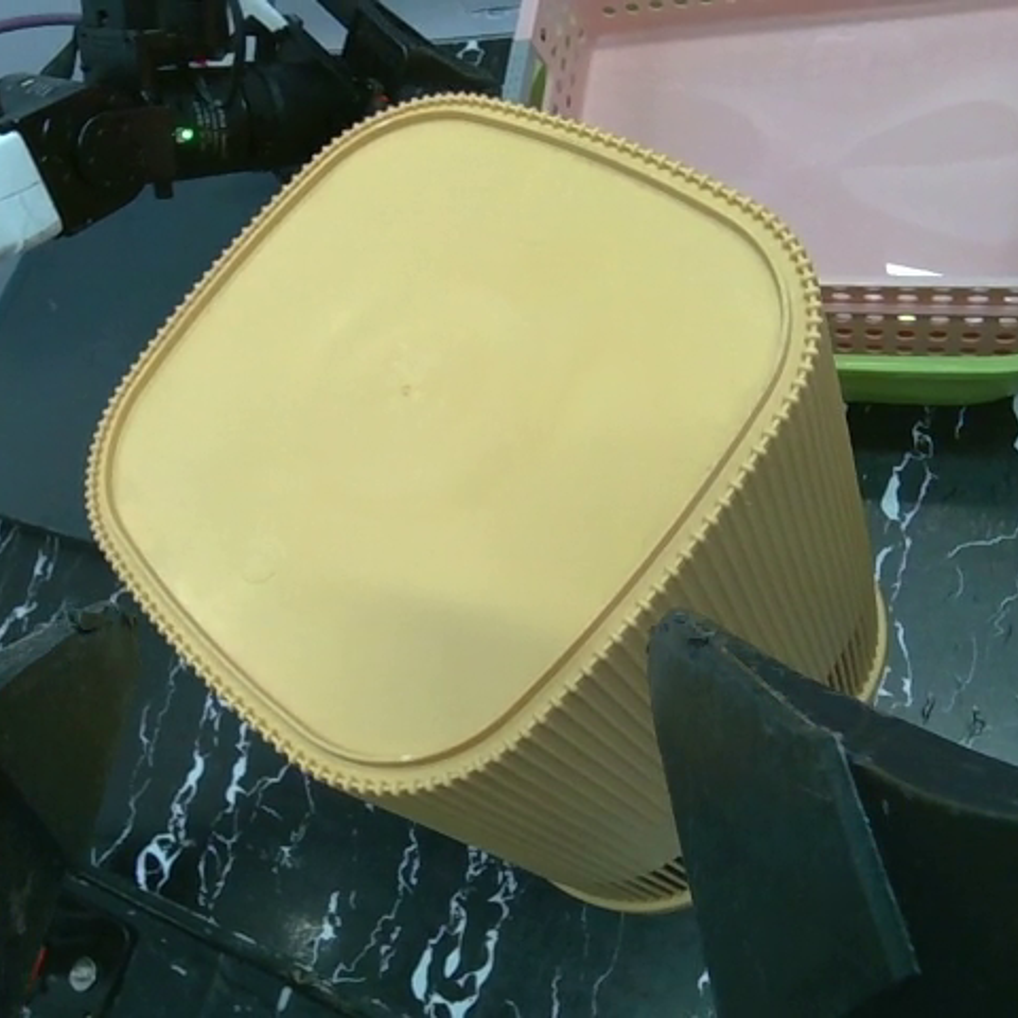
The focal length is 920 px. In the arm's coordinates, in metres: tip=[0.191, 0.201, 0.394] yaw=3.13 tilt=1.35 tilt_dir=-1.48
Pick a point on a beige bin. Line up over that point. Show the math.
Beige bin: at (471, 444)
Where the gripper would land: (567, 748)
Offset right in the picture ≈ -0.015 m
Offset up in the picture ≈ 0.083 m
Picture right, in the arm's axes = (cos(yaw), sin(yaw)) = (cos(3.13), sin(3.13)) = (-1.000, 0.012)
Picture up, in the arm's axes = (-sin(yaw), cos(yaw)) = (-0.012, -1.000)
Move = offset right × picture right + offset up × picture up = -0.015 × (-1.000, 0.012) + 0.083 × (-0.012, -1.000) = (0.014, -0.083) m
Goal = tip + move = (0.191, 0.201) + (0.014, -0.083) = (0.205, 0.118) m
Length of the move = √(0.014² + (-0.083)²) = 0.084 m
Lined up before moving (within 0.02 m)? 0.084 ≥ 0.02, so no
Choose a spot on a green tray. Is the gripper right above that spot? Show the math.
Green tray: at (883, 380)
Where the gripper would land: (567, 748)
Offset right in the picture ≈ 0.119 m
Offset up in the picture ≈ 0.215 m
Picture right, in the arm's axes = (cos(yaw), sin(yaw)) = (cos(3.13), sin(3.13)) = (-1.000, 0.012)
Picture up, in the arm's axes = (-sin(yaw), cos(yaw)) = (-0.012, -1.000)
Move = offset right × picture right + offset up × picture up = 0.119 × (-1.000, 0.012) + 0.215 × (-0.012, -1.000) = (-0.122, -0.214) m
Goal = tip + move = (0.191, 0.201) + (-0.122, -0.214) = (0.069, -0.013) m
Length of the move = √((-0.122)² + (-0.214)²) = 0.246 m
Lined up (within 0.02 m)? 0.246 ≥ 0.02, so no
